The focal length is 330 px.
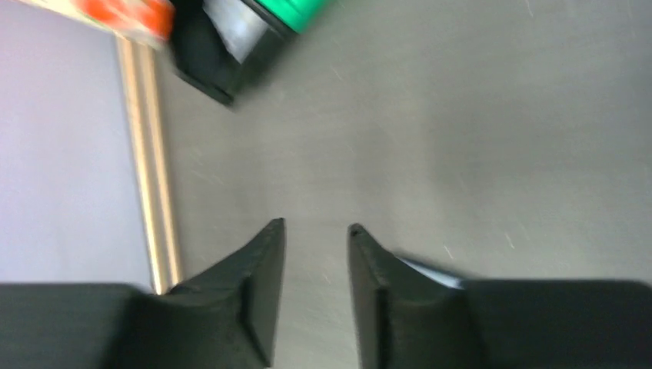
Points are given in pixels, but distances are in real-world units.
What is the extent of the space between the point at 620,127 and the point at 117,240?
2.109 feet

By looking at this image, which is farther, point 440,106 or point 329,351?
point 329,351

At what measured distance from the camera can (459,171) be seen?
240mm

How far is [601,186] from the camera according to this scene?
7.45 inches

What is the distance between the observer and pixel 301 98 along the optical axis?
327 millimetres

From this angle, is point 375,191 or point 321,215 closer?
point 375,191

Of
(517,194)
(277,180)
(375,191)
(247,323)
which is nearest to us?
(247,323)

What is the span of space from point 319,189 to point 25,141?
474 mm

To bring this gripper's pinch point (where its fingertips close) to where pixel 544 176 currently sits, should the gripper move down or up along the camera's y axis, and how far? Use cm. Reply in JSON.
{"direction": "up", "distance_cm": 2.6}

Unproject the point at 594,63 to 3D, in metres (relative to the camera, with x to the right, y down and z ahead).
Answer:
(0.152, -0.070, 0.183)

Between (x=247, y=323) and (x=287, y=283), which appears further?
(x=287, y=283)

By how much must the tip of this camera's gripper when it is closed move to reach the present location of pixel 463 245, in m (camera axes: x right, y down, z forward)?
(0.108, 0.024, 0.096)

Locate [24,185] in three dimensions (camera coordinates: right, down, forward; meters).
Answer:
(-0.445, -0.005, 0.491)

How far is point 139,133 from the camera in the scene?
1.686ft

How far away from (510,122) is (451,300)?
0.210m

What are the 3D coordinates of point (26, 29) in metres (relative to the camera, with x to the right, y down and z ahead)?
(-0.443, -0.239, 0.494)

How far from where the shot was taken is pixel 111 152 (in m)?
0.550

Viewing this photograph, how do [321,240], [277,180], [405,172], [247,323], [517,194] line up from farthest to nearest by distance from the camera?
[277,180], [321,240], [405,172], [517,194], [247,323]

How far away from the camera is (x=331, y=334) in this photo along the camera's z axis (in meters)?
0.347

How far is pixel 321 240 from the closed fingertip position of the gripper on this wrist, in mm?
191

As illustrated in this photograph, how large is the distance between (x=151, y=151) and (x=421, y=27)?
453mm

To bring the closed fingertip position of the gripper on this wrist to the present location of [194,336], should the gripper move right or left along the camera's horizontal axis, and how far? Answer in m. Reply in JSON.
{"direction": "left", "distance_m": 0.017}

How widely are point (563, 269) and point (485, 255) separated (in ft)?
0.151

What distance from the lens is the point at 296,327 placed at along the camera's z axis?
38.2cm

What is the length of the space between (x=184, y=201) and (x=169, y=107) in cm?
14.5

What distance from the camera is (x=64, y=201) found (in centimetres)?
51.7

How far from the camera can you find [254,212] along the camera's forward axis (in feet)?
1.317
